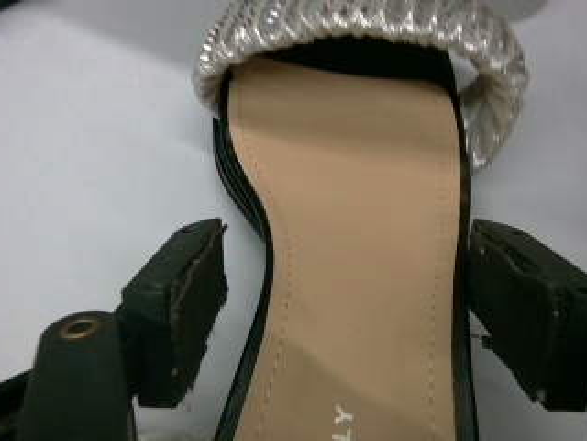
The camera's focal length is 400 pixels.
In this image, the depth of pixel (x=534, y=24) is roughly 16 cm.
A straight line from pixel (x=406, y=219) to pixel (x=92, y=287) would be 10 cm long.
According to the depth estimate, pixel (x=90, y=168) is 15 cm from the camera.
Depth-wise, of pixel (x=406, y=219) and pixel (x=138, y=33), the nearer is pixel (x=406, y=219).
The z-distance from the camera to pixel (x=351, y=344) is 9 cm.
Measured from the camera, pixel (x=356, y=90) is 13 cm away.
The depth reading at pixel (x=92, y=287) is 13 cm.
